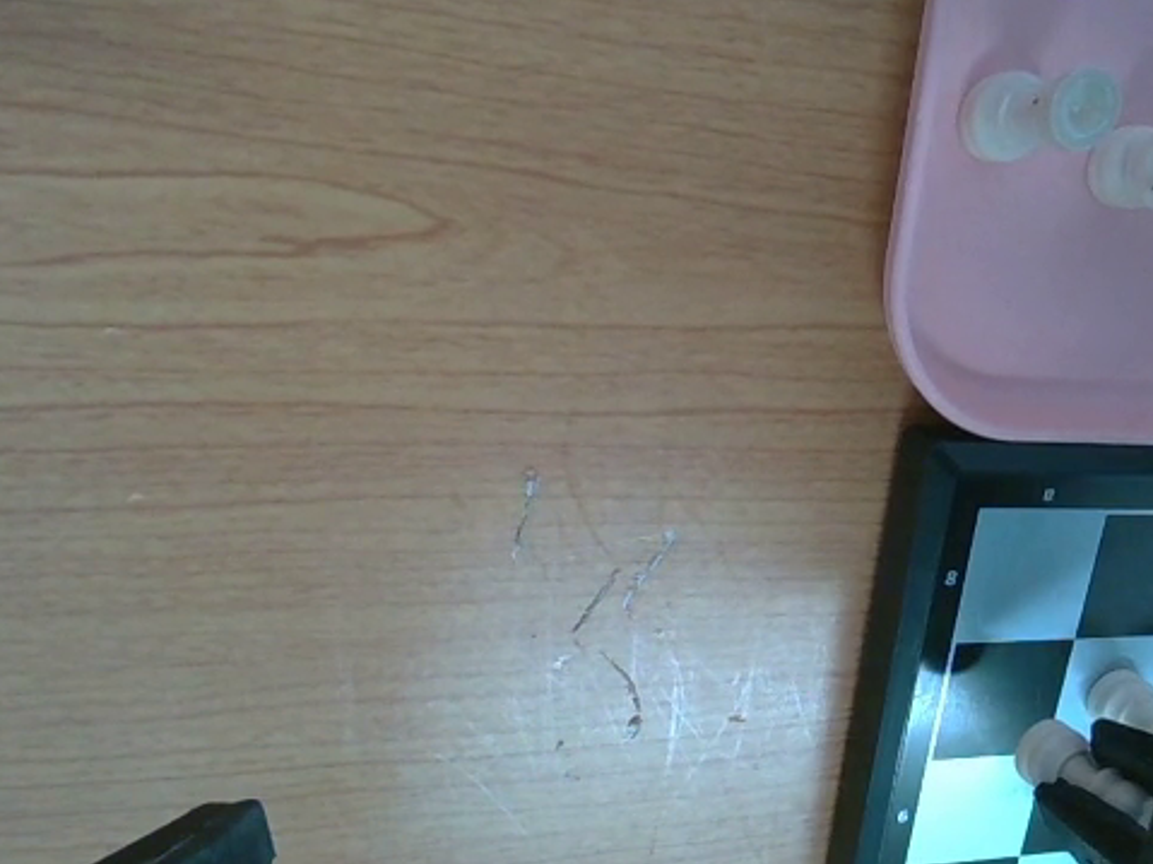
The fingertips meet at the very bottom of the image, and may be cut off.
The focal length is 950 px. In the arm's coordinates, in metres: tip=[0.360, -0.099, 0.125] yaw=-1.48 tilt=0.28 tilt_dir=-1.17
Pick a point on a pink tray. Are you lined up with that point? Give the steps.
Pink tray: at (1055, 318)
Spot straight below the gripper: (567, 508)
Error right in the picture ≈ 0.109 m
Error up in the picture ≈ 0.036 m
Picture right, in the arm's axes = (cos(yaw), sin(yaw)) = (cos(-1.48), sin(-1.48)) = (0.091, -0.996)
Picture up, in the arm's axes = (-sin(yaw), cos(yaw)) = (0.996, 0.091)
Move = error right × picture right + error up × picture up = 0.109 × (0.091, -0.996) + 0.036 × (0.996, 0.091) = (0.046, -0.105) m
New position = tip + move = (0.360, -0.099) + (0.046, -0.105) = (0.406, -0.204) m
Length of the move = √(0.046² + (-0.105)²) = 0.115 m
Lined up (within 0.02 m)? 0.115 ≥ 0.02, so no
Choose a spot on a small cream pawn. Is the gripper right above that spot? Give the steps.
Small cream pawn: at (1050, 752)
Spot straight below the gripper: (567, 508)
Error right in the picture ≈ 0.093 m
Error up in the picture ≈ -0.048 m
Picture right, in the arm's axes = (cos(yaw), sin(yaw)) = (cos(-1.48), sin(-1.48)) = (0.091, -0.996)
Picture up, in the arm's axes = (-sin(yaw), cos(yaw)) = (0.996, 0.091)
Move = error right × picture right + error up × picture up = 0.093 × (0.091, -0.996) + (-0.048) × (0.996, 0.091) = (-0.039, -0.097) m
New position = tip + move = (0.360, -0.099) + (-0.039, -0.097) = (0.321, -0.196) m
Length of the move = √((-0.039)² + (-0.097)²) = 0.105 m
Lined up (within 0.02 m)? 0.105 ≥ 0.02, so no
